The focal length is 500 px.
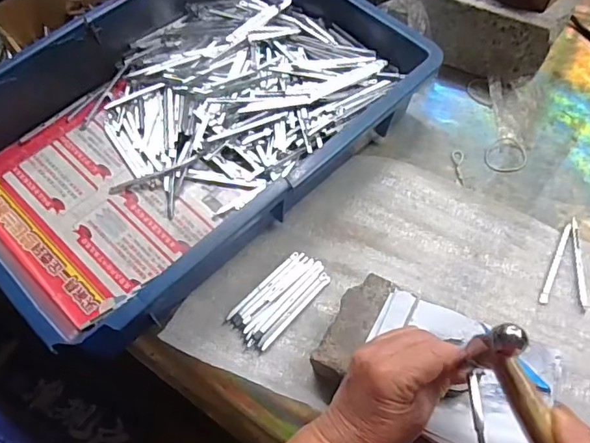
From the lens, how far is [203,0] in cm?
58.3

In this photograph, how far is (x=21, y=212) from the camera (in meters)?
0.476

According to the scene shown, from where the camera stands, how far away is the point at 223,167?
50.1 cm

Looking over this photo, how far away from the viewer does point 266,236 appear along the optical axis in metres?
0.472

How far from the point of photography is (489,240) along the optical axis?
47.3cm

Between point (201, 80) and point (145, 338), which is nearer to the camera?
point (145, 338)

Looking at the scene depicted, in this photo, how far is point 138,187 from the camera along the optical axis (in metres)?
0.488

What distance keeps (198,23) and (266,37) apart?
7.8 centimetres

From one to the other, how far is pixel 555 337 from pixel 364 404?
0.702 feet

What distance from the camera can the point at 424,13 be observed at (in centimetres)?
52.9

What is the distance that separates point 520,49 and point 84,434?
67.6 centimetres

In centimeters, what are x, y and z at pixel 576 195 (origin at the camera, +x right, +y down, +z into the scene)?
(27.1, -2.3, 50.2)

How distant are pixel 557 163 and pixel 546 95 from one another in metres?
0.082

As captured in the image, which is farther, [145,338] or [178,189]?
[178,189]

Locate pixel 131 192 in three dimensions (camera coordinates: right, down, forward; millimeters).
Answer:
(-160, -27, 487)

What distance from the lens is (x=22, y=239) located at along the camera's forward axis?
1.511 feet

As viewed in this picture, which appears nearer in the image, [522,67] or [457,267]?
[457,267]

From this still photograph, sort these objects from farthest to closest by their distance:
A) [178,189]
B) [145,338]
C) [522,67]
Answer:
[522,67] > [178,189] > [145,338]

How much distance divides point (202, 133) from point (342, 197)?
15.3 cm

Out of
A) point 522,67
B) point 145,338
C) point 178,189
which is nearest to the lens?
point 145,338

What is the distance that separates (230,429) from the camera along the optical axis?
45.3cm

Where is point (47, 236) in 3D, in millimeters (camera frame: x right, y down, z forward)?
(-235, 15, 466)

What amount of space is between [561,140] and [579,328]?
20.1cm
